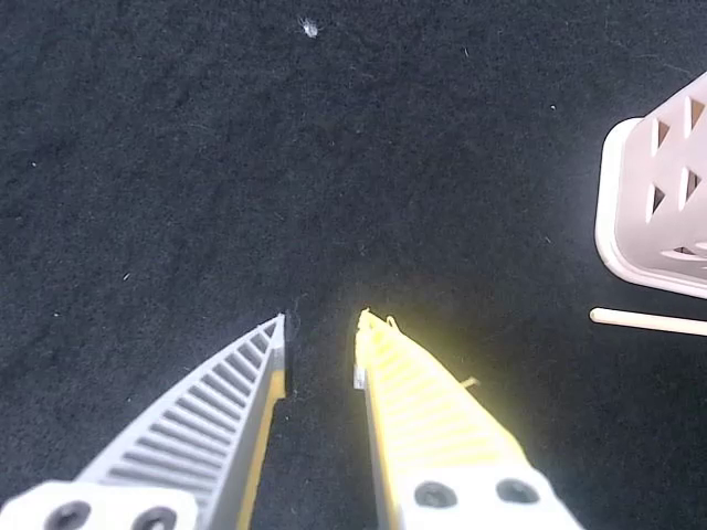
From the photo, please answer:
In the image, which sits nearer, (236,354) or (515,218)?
(236,354)

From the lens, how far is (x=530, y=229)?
20.4 centimetres

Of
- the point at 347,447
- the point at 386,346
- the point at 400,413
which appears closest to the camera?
the point at 400,413

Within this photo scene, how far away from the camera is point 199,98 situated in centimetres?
20.0

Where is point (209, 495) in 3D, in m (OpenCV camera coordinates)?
(-0.020, 0.036, 0.076)

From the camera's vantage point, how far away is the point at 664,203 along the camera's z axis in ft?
0.559

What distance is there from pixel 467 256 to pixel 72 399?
0.155 metres

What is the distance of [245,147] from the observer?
19.9 centimetres

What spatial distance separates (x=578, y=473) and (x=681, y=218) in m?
0.099

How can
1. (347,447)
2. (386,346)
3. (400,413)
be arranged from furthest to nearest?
1. (347,447)
2. (386,346)
3. (400,413)

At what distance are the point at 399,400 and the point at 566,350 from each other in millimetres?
121

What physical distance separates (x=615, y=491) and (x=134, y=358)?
0.185 m

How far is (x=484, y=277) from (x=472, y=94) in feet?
0.257

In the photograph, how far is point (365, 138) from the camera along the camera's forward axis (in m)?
0.204

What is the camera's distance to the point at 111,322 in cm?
18.2

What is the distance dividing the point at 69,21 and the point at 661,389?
0.275m

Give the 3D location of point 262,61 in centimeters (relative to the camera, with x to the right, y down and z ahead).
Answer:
(-3.2, -8.1, 20.6)

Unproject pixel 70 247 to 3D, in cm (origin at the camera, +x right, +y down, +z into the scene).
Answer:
(-9.9, -0.4, 18.5)

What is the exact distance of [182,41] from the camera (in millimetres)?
204

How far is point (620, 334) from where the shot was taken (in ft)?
0.655

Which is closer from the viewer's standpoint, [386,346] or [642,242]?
[386,346]

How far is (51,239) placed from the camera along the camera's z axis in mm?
185
